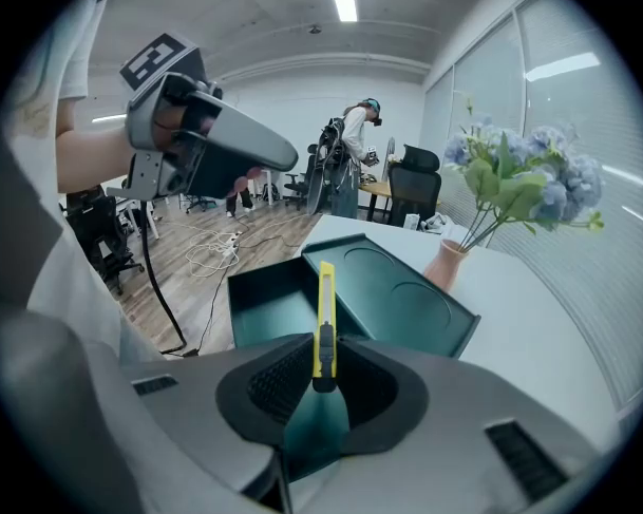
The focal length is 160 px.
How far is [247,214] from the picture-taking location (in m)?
2.71

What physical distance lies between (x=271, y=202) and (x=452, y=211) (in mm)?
3222

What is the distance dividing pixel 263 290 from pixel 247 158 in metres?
0.20

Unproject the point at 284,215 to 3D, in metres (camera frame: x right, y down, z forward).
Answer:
(-0.657, -0.731, 2.738)

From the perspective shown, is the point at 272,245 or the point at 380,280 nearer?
the point at 380,280

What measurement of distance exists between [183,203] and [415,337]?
16.338ft

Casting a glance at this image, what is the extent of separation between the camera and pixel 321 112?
2.41 metres

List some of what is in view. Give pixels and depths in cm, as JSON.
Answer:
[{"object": "yellow utility knife", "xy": [324, 304], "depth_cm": 12.6}, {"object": "lid", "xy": [398, 300], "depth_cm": 18.5}]

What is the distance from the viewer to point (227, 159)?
0.12m

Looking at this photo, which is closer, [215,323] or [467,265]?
[467,265]

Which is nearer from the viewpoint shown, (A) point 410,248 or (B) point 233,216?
(A) point 410,248

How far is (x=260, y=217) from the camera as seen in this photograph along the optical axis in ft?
8.57

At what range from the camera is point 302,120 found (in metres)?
2.58

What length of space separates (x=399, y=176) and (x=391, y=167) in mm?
92

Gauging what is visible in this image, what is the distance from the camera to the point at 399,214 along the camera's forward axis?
3.620ft

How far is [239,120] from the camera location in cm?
8.7

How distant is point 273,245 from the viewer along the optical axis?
6.283 ft

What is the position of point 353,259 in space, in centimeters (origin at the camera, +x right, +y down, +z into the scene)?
(5.1, 0.3, 25.5)
